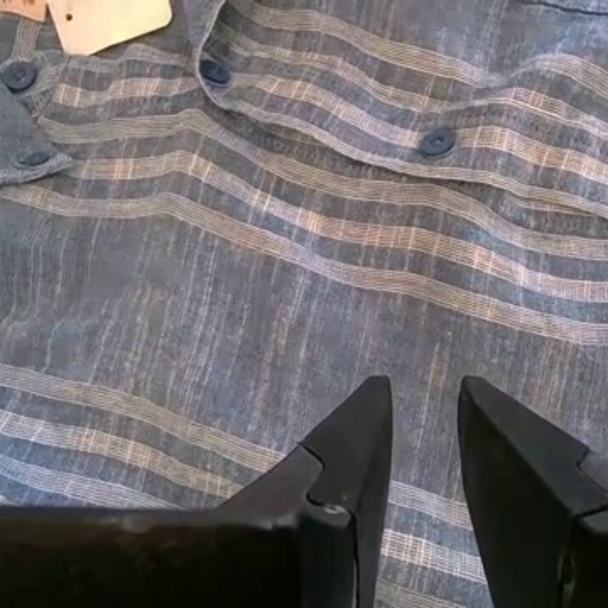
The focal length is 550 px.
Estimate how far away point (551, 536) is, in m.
0.062
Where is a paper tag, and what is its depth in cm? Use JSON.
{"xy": [95, 24], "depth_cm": 22.1}
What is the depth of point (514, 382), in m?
0.188
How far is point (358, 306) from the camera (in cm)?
19.9
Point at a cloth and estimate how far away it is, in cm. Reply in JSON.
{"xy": [152, 247], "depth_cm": 20.2}
